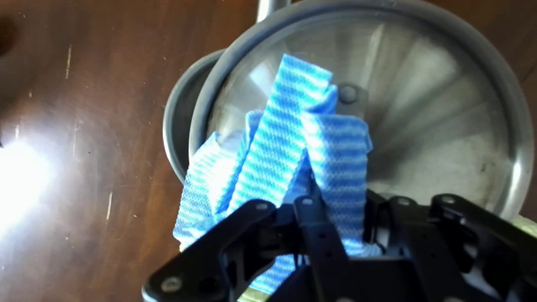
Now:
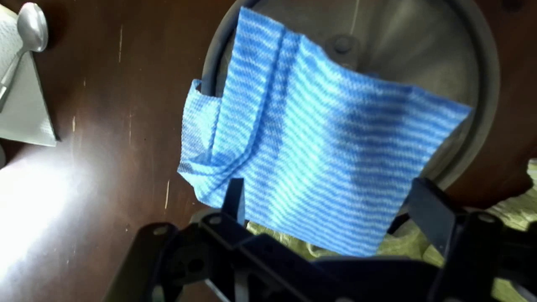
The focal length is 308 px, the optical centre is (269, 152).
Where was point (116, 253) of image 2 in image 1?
[55, 261]
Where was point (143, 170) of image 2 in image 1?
[86, 181]
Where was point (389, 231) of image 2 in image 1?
hidden
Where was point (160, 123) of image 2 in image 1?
[105, 138]
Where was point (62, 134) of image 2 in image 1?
[5, 140]
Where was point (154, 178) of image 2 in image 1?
[97, 189]
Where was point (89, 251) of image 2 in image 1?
[26, 257]
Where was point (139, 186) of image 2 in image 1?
[82, 196]
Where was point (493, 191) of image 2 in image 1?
hidden
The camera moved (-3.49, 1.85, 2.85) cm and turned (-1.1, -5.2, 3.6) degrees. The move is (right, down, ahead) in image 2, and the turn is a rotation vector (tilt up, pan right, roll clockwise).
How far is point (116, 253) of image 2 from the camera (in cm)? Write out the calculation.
In image 1: (55, 261)
Lens distortion: small
Corrected for the turn = (55, 261) rotated by (1.1, 5.2, -3.6) degrees = (102, 260)
Parallax in x = 102 - 116 = -14 px
Pixels from centre = 102 - 269 = -167 px
Depth = (focal length * move right - pixels from centre * move ahead) / parallax = (308 * (-3.49) - (-167) * 2.85) / (-14) = (-1074.92 - (-475.95)) / (-14) = -598.97 / (-14) = 42.8 cm
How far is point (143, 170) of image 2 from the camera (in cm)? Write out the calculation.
In image 1: (86, 181)
Lens distortion: small
Corrected for the turn = (86, 181) rotated by (1.1, 5.2, -3.6) degrees = (124, 184)
Parallax in x = 124 - 143 = -19 px
Pixels from centre = 124 - 269 = -145 px
Depth = (focal length * move right - pixels from centre * move ahead) / parallax = (308 * (-3.49) - (-145) * 2.85) / (-19) = (-1074.92 - (-413.25)) / (-19) = -661.67 / (-19) = 34.8 cm
